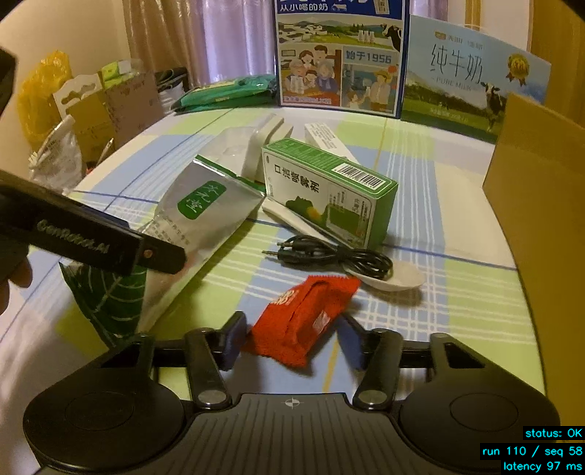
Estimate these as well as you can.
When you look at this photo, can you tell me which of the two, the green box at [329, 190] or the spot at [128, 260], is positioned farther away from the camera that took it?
Comparing how far the green box at [329, 190] and the spot at [128, 260] are from the camera, the farther is the green box at [329, 190].
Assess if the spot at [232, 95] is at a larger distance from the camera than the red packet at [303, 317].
yes
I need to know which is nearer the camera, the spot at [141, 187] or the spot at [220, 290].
Of the spot at [141, 187] and the spot at [220, 290], the shallower in depth is the spot at [220, 290].
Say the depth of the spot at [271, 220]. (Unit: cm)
From where the picture was taken, the spot at [271, 220] is about 24 cm away.
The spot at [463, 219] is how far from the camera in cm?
The camera's distance to the spot at [463, 219] comes out to 23 cm.
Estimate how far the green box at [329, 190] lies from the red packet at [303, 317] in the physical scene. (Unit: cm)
distance from the red packet at [303, 317] to the green box at [329, 190] is roughly 10 cm
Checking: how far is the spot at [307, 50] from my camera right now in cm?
The camera is separated from the spot at [307, 50] by 37 cm.
